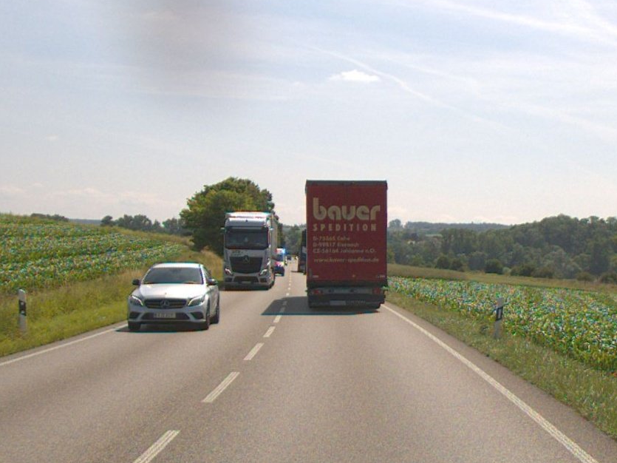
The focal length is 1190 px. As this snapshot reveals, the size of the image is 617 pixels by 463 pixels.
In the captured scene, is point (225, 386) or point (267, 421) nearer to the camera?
point (267, 421)

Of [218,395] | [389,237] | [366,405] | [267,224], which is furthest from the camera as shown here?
[267,224]

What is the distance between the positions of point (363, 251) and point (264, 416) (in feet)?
81.4

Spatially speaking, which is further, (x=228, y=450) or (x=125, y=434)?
(x=125, y=434)

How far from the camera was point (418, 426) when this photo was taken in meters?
11.2

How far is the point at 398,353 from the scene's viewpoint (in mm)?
20132

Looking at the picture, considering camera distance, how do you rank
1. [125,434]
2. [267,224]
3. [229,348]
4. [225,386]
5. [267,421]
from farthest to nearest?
1. [267,224]
2. [229,348]
3. [225,386]
4. [267,421]
5. [125,434]

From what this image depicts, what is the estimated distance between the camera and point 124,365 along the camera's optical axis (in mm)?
18146

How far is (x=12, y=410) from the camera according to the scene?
41.4 feet

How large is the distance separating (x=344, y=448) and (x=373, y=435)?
72 centimetres

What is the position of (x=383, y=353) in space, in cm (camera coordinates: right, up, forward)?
(126, -198, 2018)

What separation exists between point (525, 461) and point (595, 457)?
0.61 metres

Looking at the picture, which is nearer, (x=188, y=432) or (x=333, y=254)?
(x=188, y=432)

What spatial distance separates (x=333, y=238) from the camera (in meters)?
36.7

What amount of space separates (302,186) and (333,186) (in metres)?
0.96

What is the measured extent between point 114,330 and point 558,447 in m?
18.6

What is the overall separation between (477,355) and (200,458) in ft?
36.3

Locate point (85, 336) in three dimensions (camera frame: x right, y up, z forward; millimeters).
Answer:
(-4580, -2078, 24981)

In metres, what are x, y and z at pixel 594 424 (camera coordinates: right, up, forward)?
(2.76, -1.78, 11.33)

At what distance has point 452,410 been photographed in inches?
490

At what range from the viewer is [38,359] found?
19.1 metres

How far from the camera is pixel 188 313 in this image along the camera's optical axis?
27809 millimetres

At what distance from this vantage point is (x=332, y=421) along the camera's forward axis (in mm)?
11650
